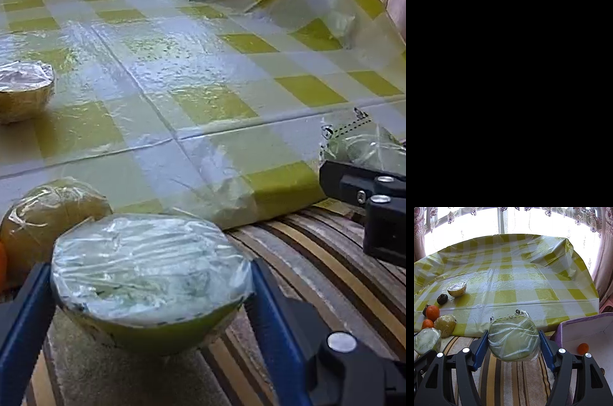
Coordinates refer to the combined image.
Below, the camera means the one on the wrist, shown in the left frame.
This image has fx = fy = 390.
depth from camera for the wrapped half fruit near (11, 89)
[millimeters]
About 236 millimeters
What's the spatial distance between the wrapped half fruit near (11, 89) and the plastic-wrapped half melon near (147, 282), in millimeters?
About 181 millimeters
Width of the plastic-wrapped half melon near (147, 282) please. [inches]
About 2.3 inches
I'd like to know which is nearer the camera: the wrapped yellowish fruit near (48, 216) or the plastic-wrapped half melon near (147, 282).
The plastic-wrapped half melon
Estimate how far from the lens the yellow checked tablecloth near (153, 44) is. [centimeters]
About 38.9 centimeters
